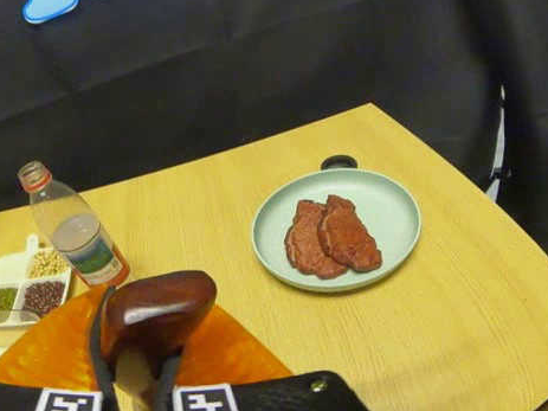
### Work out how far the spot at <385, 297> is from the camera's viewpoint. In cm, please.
about 37.5cm

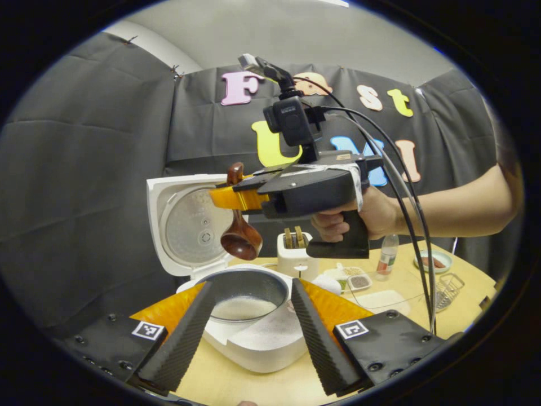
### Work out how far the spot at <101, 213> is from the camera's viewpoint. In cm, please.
about 51.0cm

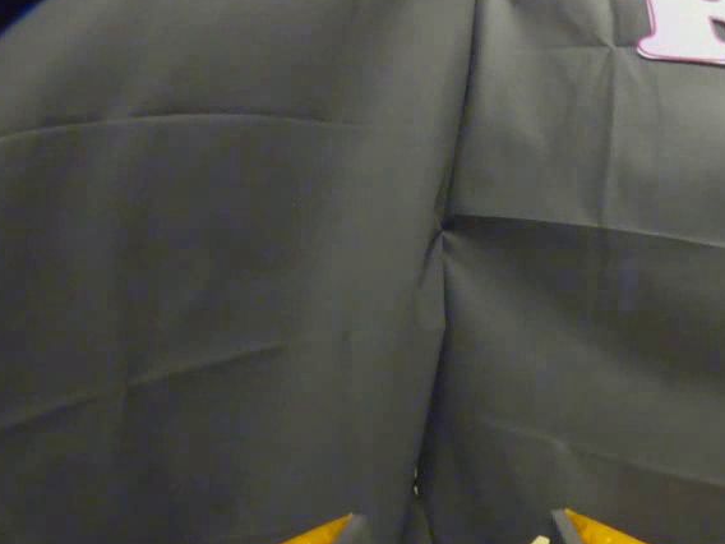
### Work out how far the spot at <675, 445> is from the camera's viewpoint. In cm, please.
about 43.5cm

